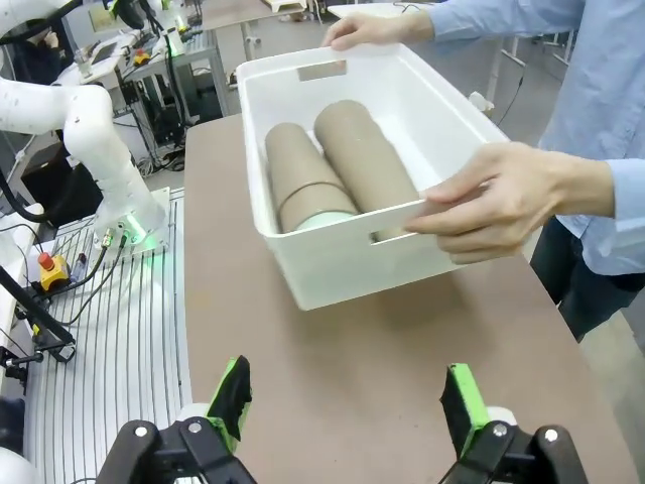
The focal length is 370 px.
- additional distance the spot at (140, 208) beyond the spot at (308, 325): 29.1 centimetres
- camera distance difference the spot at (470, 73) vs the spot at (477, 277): 238.5 centimetres
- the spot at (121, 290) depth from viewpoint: 79.4 centimetres
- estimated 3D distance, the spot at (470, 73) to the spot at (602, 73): 312.0 centimetres
